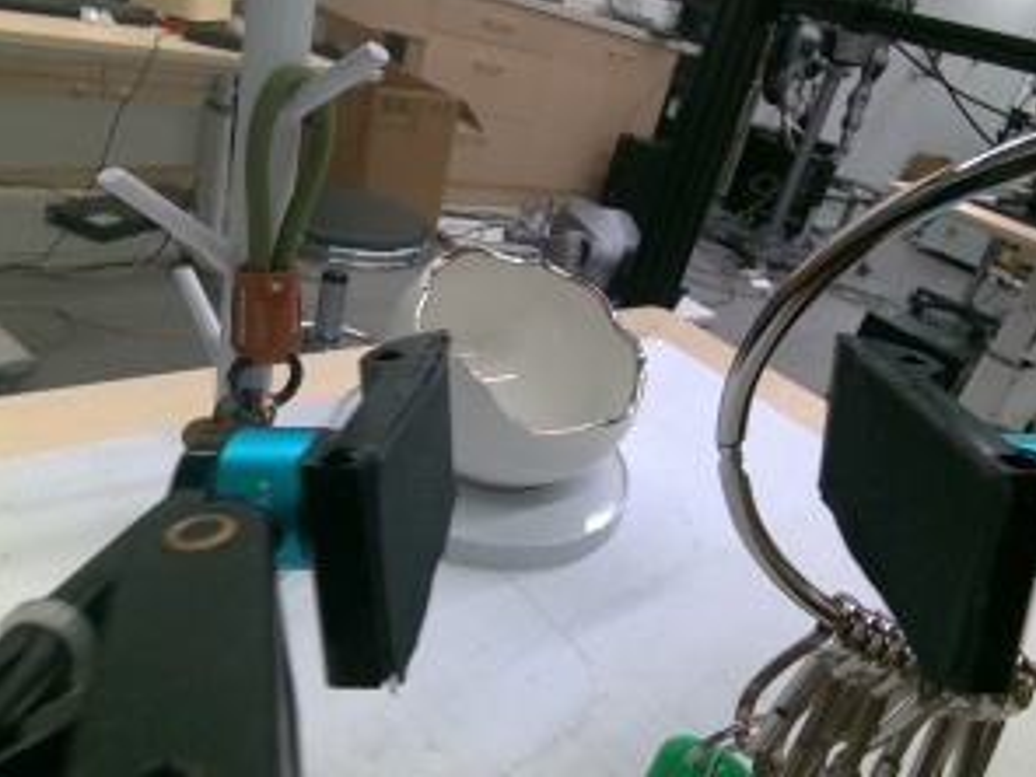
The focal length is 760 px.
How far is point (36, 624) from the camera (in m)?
0.065
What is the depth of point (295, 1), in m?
0.232
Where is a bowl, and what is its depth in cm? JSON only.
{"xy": [544, 355], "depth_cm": 43.8}
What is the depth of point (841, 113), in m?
3.822
